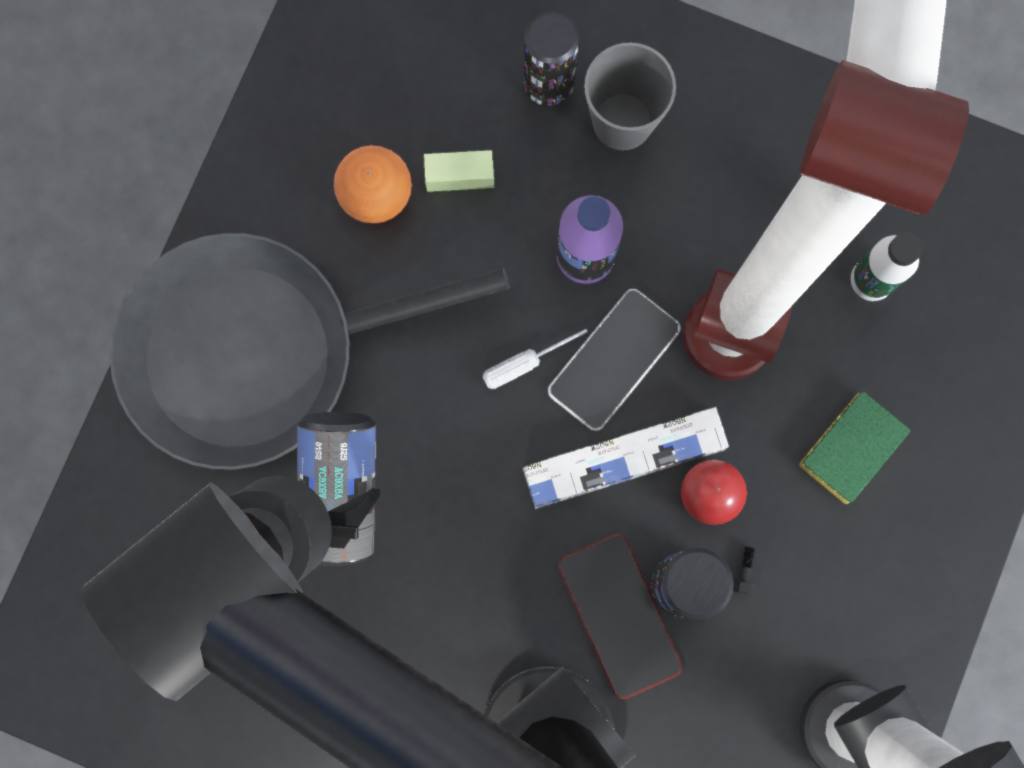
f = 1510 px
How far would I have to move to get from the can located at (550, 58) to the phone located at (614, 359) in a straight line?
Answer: 0.31 m.
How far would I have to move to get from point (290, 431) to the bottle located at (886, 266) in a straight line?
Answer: 0.61 m.
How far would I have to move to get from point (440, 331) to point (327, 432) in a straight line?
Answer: 0.33 m.
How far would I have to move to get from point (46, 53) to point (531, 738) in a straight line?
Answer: 1.75 m.
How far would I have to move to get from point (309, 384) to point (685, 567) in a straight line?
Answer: 0.43 m.
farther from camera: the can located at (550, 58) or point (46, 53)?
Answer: Point (46, 53).
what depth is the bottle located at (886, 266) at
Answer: 1.46 m.
